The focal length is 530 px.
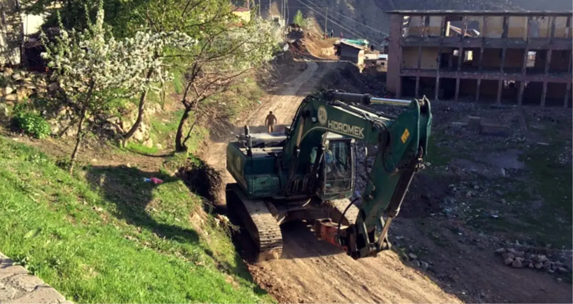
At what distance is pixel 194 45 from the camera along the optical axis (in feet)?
58.0

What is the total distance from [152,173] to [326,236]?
256 inches

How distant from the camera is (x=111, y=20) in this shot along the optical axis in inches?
714

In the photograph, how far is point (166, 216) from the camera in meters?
13.6

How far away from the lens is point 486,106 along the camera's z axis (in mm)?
40250

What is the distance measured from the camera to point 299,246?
14750mm

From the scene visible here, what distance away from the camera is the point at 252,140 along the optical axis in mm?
16344

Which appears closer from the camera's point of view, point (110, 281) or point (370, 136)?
point (110, 281)

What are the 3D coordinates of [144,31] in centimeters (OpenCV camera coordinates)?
(-447, -378, 1659)

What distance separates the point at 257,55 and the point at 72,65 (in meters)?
8.25

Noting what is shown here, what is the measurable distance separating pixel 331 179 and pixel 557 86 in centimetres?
3599

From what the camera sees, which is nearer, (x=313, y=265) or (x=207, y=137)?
(x=313, y=265)

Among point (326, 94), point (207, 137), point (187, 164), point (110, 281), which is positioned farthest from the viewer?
point (207, 137)

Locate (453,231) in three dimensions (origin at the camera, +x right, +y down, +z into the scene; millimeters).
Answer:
(6012, 2868, 19016)

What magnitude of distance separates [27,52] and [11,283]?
15.5 meters

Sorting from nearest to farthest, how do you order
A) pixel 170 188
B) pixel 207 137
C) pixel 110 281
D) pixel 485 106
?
pixel 110 281, pixel 170 188, pixel 207 137, pixel 485 106

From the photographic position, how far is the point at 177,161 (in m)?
18.8

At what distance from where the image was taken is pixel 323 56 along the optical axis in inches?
2286

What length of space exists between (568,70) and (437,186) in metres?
22.8

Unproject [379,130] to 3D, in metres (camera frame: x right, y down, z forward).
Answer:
(1.76, -0.40, 9.98)

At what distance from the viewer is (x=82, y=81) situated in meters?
13.5

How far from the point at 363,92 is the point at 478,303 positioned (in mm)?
32955

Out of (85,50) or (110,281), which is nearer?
(110,281)
